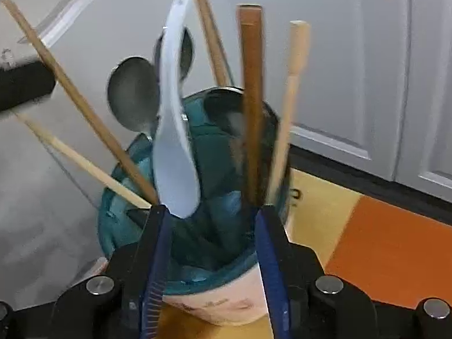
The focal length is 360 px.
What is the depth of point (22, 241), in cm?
60.4
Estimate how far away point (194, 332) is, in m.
0.25
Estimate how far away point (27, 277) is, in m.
0.63
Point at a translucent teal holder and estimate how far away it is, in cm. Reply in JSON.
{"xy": [117, 225], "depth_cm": 21.7}
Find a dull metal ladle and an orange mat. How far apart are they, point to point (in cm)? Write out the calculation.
Dull metal ladle: at (133, 93), depth ~ 22.0 cm
Orange mat: at (437, 272), depth ~ 22.1 cm
Gap across the image ~ 26.4 cm
Depth gap = 22.1 - 22.0 = 0.1 cm
Total distance = sqrt(gap across the image**2 + depth gap**2) = sqrt(26.4**2 + 0.1**2) = 26.4 cm
